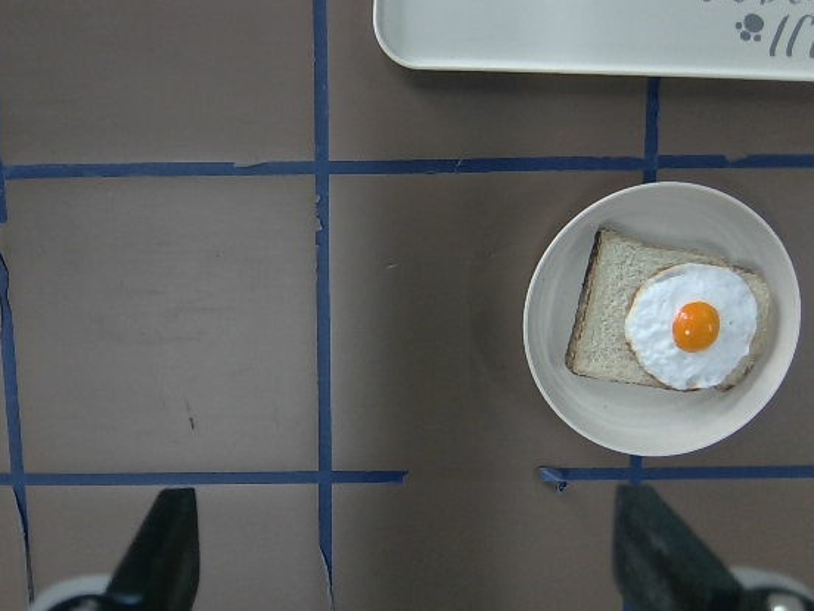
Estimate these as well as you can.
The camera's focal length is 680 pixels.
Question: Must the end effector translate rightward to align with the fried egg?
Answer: yes

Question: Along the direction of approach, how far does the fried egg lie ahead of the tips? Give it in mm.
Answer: 323mm

